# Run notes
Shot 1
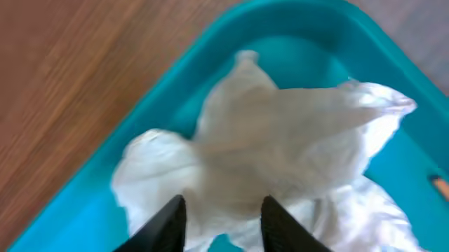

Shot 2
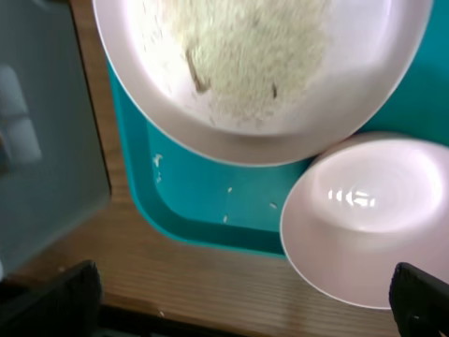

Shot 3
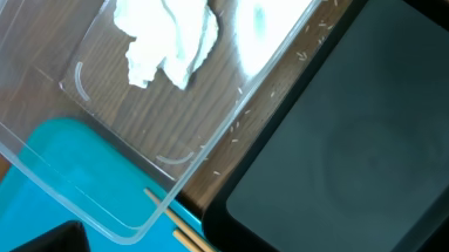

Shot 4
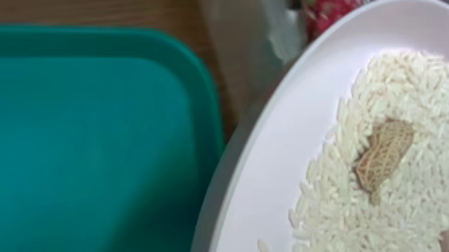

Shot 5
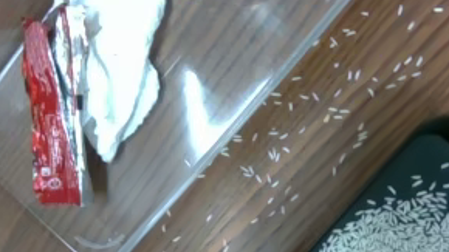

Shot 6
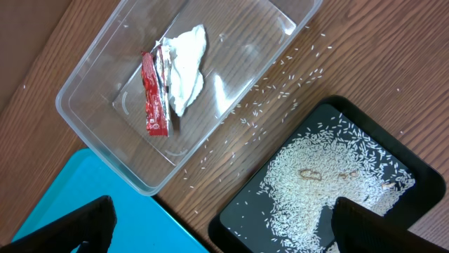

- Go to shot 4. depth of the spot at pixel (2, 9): 262 millimetres.
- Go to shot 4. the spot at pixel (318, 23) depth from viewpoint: 304 millimetres.
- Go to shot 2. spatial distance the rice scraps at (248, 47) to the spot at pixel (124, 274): 260 millimetres.
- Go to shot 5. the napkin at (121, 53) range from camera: 339 millimetres.
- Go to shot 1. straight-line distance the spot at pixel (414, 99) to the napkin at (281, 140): 57 millimetres.
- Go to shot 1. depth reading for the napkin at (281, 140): 101 millimetres.
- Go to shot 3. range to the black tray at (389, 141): 314 millimetres.
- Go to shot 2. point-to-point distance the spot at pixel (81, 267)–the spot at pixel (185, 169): 160 millimetres.
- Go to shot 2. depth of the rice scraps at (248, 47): 188 millimetres.
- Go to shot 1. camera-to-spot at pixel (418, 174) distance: 108 millimetres.
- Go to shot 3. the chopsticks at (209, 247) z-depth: 389 millimetres.
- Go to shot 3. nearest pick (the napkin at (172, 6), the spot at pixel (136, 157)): The napkin at (172, 6).
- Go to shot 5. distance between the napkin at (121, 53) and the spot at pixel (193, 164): 90 millimetres.
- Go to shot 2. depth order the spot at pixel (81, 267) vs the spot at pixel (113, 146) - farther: The spot at pixel (113, 146).
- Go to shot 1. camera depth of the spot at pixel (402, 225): 93 millimetres.
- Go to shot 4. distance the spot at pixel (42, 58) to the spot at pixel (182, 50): 87 millimetres.
